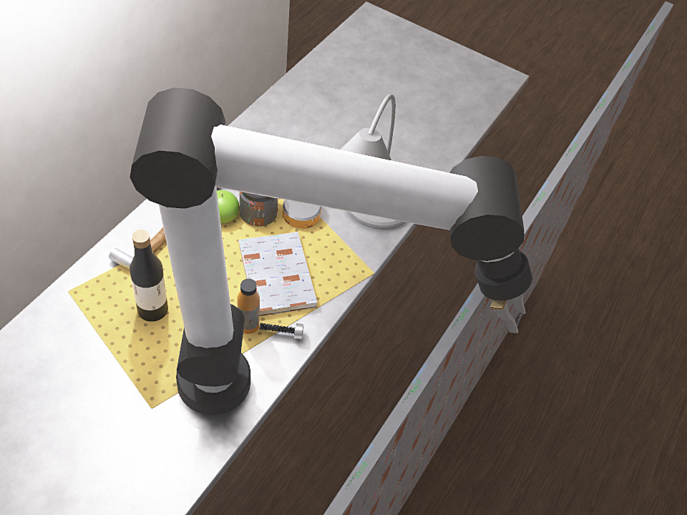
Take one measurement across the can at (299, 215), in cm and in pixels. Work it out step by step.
Real size ≈ 8.1 cm
Edge pixels: (282, 212), (319, 219)
Size in pixels = √((319 - 282)² + (219 - 212)²) = 38 px
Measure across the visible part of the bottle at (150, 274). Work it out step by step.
Real size ≈ 5.6 cm
Edge pixels: (131, 278), (162, 272)
Size in pixels = √((162 - 131)² + (278 - 272)²) = 32 px
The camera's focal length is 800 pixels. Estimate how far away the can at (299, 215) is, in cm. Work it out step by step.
Depth = focal length · real size / size in pixels = 800 · 8.1 / 38 = 170.5 cm
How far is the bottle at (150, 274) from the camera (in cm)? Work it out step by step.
Depth = focal length · real size / size in pixels = 800 · 5.6 / 32 = 140.0 cm
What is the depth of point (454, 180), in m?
1.125
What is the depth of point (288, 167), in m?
1.033
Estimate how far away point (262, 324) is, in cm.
157.9
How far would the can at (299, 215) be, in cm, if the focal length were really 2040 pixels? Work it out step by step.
Depth = focal length · real size / size in pixels = 2040 · 8.1 / 38 = 434.8 cm
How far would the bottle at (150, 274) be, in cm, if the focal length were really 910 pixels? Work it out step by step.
Depth = focal length · real size / size in pixels = 910 · 5.6 / 32 = 159.2 cm
